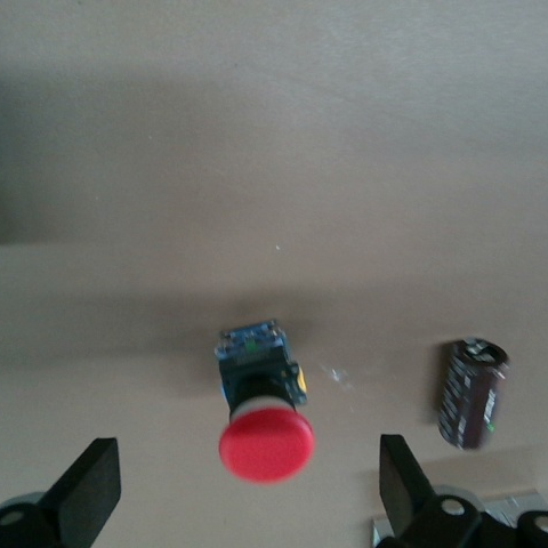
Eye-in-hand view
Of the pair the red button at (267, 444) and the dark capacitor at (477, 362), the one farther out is the dark capacitor.
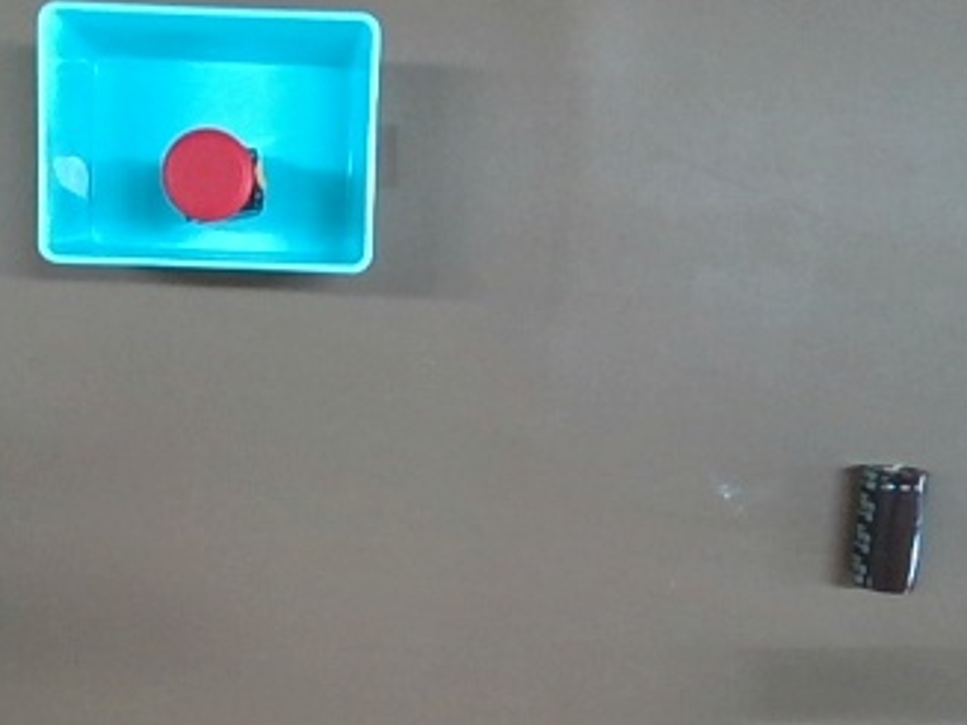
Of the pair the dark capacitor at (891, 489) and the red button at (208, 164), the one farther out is the dark capacitor.
